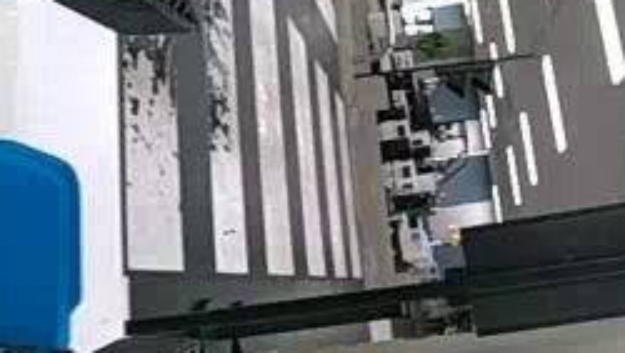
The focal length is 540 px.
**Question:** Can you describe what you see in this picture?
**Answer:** I see a sideways view of a large indoor space with broad white and grey stripes, a blue object with rounded corners on a white surface, dark bars near the edge, and a cluttered background under strip lights.

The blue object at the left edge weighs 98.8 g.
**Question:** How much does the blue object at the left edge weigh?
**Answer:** The blue object at the left edge weighs 98.8 g.

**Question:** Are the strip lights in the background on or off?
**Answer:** The strip lights are on.

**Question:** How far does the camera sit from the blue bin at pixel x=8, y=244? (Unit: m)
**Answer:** 0.47

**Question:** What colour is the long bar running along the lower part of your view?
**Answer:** The long bar is black.

